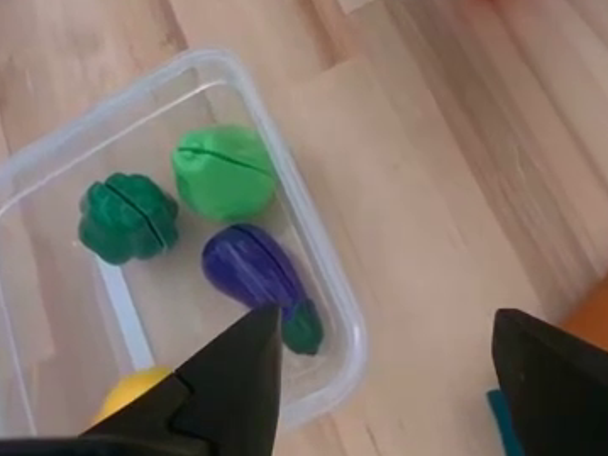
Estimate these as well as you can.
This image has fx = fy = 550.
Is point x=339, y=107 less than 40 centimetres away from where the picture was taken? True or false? True
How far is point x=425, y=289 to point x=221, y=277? I'd say 99 millimetres.
